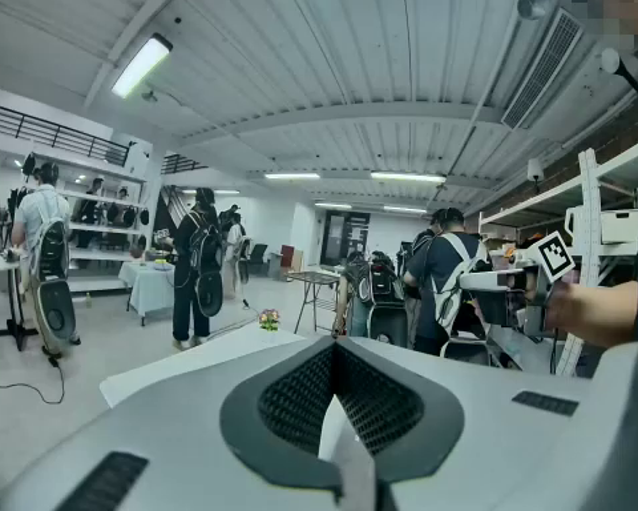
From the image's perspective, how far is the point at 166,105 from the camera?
215.6cm

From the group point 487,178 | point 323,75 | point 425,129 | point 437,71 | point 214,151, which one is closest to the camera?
point 437,71

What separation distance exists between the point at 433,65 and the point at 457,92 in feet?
1.498

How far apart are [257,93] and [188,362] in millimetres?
2765

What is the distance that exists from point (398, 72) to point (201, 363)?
256.1 centimetres

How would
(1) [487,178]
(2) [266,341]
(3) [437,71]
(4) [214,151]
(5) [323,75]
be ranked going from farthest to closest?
(4) [214,151] → (1) [487,178] → (5) [323,75] → (3) [437,71] → (2) [266,341]

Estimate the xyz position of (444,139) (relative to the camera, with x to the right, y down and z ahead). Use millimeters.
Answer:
(1800, -1651, 2285)

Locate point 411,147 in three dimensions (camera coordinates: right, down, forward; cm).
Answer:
(147.4, -172.3, 273.8)

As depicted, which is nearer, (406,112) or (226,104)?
(406,112)

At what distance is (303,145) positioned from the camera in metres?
3.322

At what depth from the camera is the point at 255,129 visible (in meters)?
2.560

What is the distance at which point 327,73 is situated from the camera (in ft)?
5.175

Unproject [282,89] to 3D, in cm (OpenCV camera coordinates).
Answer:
(-45.8, -193.2, 189.7)

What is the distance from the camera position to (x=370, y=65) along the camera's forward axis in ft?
4.526

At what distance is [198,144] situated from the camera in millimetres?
3130

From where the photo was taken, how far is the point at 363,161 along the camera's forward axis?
3.682 meters

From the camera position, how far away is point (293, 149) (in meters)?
3.537

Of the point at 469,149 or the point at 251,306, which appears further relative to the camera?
the point at 251,306

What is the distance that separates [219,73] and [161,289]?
262.3 centimetres

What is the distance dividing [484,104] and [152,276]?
4.243 metres

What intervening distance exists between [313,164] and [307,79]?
8.082 feet

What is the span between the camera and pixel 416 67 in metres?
1.254

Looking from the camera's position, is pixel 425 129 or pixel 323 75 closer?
pixel 323 75
